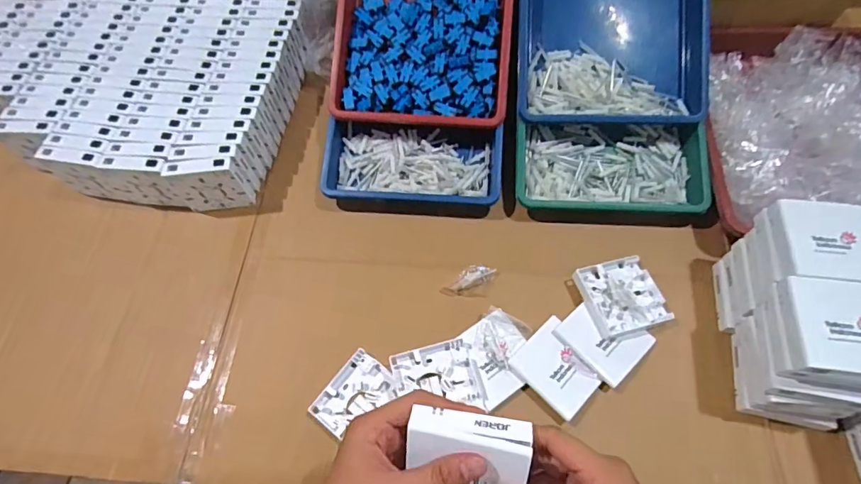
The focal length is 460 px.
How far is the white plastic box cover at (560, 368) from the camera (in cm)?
50.1
